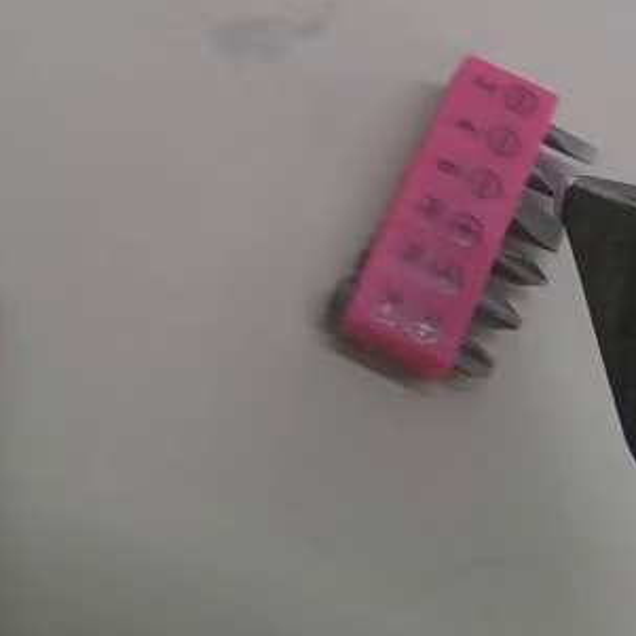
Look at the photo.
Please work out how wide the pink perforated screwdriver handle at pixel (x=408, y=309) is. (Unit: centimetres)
Close to 1.6 centimetres.
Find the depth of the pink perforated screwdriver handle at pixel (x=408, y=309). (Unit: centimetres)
Close to 11.1 centimetres.
